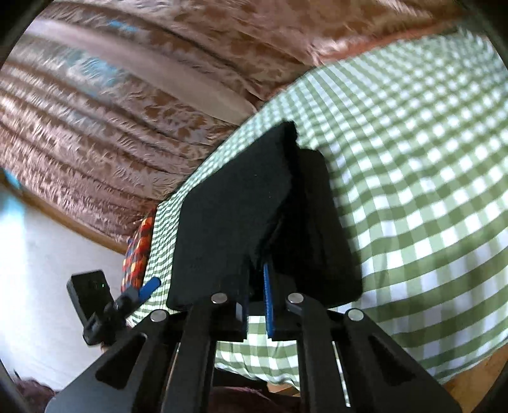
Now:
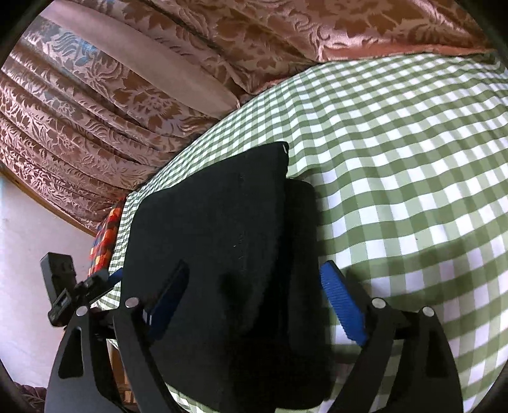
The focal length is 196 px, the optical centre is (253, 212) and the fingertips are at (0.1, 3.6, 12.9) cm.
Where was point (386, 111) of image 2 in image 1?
[375, 101]
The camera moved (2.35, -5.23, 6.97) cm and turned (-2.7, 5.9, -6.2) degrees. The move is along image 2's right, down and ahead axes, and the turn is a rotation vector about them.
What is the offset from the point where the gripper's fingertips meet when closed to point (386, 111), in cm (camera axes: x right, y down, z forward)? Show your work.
Same point in image 1: (375, 101)
Lens distortion: too large to triangulate
Estimated depth ≈ 16.8 cm
Right of the camera ≈ 15.7 cm
Down from the camera ≈ -12.0 cm
From the fingertips = (right, down, depth) - fingertips = (15.7, -12.0, 16.8) - (0.1, 3.6, 12.9) = (15.6, -15.6, 3.9) cm
Would closing now pinch that exact spot? no
